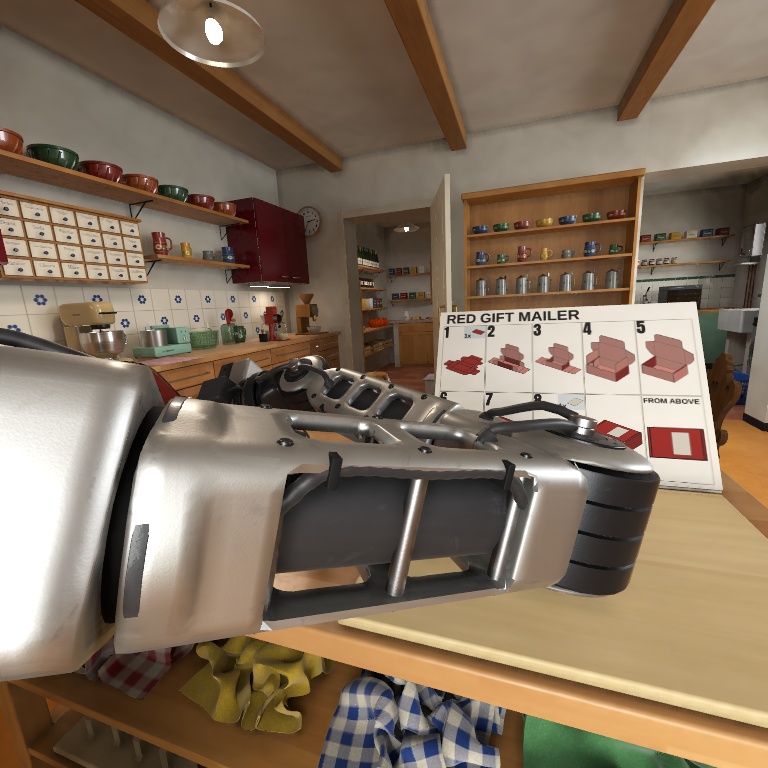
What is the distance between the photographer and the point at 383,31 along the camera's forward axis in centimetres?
205.1

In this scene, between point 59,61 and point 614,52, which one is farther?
point 614,52

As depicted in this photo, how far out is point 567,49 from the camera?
2.281 metres

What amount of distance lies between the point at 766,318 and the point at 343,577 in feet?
13.833

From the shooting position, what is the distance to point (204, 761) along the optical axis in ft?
1.538

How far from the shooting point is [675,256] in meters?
5.912

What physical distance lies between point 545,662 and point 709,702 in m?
0.103

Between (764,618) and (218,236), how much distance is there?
12.147 ft

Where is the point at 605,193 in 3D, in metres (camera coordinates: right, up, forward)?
(1.805, 1.553, 3.117)

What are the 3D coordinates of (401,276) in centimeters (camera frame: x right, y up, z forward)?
(33.3, 204.6, 727.9)

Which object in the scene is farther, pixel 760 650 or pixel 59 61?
pixel 59 61

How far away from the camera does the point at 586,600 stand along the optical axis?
35.0cm

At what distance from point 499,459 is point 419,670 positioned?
0.256 m

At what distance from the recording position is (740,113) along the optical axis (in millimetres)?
2772

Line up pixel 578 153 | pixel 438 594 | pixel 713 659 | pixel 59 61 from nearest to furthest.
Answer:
pixel 438 594 < pixel 713 659 < pixel 59 61 < pixel 578 153

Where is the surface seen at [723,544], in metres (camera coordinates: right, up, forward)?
(0.370, -0.175, 0.417)

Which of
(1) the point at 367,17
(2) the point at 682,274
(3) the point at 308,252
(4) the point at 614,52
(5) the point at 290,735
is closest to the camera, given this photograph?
(5) the point at 290,735

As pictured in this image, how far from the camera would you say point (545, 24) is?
206.2 cm

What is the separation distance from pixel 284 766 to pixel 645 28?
3.355 metres

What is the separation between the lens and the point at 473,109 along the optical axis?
9.648 ft

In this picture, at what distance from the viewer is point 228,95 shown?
93.03 inches

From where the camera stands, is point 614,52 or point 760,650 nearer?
point 760,650

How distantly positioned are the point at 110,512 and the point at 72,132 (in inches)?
120.39
